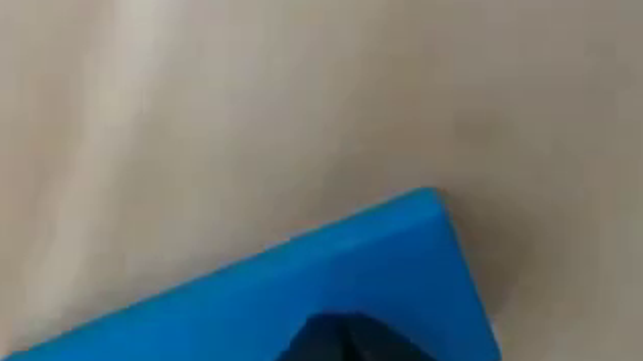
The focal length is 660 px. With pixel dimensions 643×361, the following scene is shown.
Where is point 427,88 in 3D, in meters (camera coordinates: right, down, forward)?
(0.015, -0.013, 0.098)

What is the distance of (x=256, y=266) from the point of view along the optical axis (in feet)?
0.333

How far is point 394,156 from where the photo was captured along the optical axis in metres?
0.101

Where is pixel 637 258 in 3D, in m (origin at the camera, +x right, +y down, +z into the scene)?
(0.048, 0.012, 0.105)

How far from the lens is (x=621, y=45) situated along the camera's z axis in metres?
0.097

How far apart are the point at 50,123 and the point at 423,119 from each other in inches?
2.21

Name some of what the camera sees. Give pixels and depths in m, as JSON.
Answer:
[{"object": "blue block", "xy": [239, 341], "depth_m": 0.101}]

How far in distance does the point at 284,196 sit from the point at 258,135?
1.0 centimetres

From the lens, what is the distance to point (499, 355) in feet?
0.334

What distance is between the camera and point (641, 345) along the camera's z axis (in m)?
0.109

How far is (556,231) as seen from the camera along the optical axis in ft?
0.341

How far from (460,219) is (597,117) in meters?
0.024

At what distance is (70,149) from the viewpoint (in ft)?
0.326

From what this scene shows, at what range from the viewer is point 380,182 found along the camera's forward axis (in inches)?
4.00

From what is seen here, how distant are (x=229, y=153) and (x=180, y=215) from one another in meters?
0.013
